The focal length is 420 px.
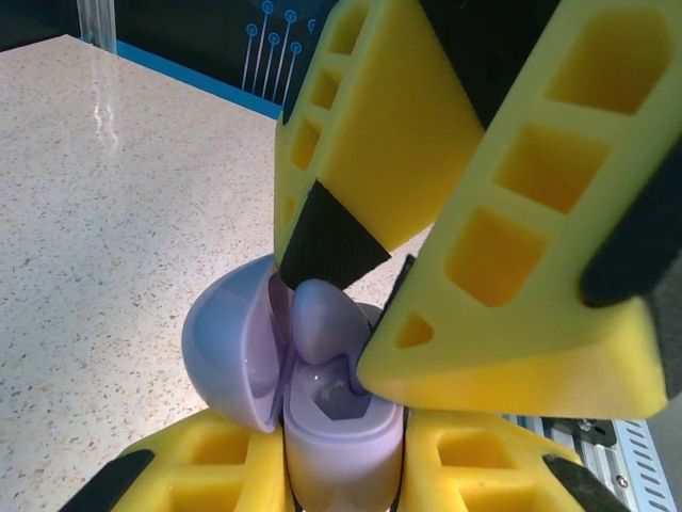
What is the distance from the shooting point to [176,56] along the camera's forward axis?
0.693 meters

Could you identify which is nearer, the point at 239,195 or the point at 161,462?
the point at 161,462

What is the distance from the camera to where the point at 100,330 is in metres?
0.318

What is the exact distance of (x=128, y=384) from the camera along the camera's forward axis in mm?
295

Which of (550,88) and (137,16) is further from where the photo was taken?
(137,16)

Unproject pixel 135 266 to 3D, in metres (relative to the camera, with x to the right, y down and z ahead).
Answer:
(-0.184, 0.010, 0.370)

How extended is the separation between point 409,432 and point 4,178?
1.581 ft

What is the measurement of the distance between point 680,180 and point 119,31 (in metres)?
0.854

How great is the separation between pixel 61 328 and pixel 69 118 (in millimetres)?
308

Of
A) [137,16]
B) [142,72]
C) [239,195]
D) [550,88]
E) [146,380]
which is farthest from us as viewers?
[137,16]

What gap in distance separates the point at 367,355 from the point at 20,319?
344 mm

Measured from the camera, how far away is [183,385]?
1.006 feet

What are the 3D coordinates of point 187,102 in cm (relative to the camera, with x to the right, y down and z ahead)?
(-22.4, -22.1, 59.9)

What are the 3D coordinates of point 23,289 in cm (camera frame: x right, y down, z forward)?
(-24.9, 2.7, 32.2)

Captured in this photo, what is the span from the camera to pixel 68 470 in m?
0.249

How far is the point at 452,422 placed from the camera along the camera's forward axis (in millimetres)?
70

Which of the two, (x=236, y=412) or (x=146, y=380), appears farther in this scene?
(x=146, y=380)

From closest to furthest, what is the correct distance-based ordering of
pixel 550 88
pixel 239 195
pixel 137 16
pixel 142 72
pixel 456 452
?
1. pixel 550 88
2. pixel 456 452
3. pixel 239 195
4. pixel 142 72
5. pixel 137 16

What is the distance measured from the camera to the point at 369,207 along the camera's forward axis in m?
0.089

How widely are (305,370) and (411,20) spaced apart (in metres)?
0.067

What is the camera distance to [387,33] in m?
0.075

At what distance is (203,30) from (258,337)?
2.376 ft

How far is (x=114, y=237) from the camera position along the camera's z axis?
0.385 metres
